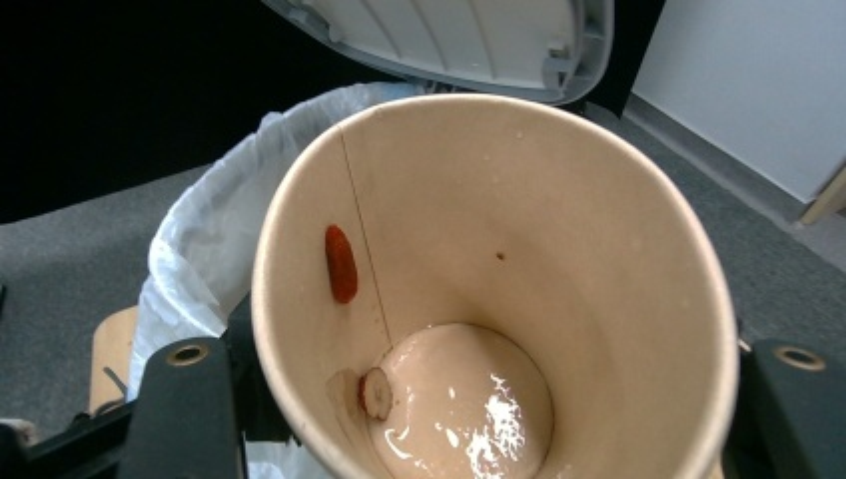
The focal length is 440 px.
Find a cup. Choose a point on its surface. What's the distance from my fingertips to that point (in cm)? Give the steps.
Where the fingertips would meet: pixel (456, 264), depth ≈ 11.2 cm
Cup: pixel (559, 248), depth ≈ 11.6 cm
Ahead = object depth − fingertip depth = 11.6 − 11.2 = 0.4 cm
Right of the fingertips ≈ 2.8 cm
Down from the fingertips ≈ -0.4 cm
Total distance = √(ahead² + right² + down²) = √(0.4² + 2.8² + (-0.4)²) = 2.9 cm
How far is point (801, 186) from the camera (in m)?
1.26
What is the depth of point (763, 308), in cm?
112.5
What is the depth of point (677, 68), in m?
1.49
